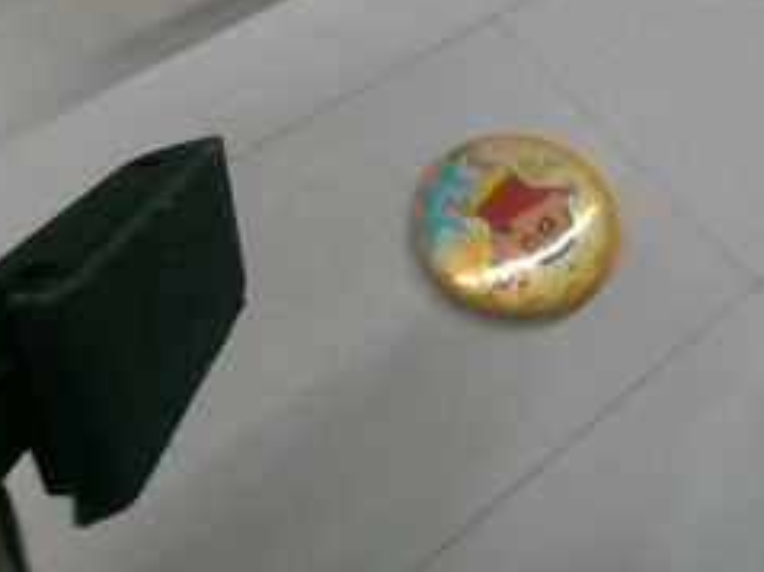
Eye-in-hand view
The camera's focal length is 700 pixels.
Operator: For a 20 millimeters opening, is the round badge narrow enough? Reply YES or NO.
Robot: NO.
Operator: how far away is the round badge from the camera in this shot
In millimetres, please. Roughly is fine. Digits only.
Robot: 147
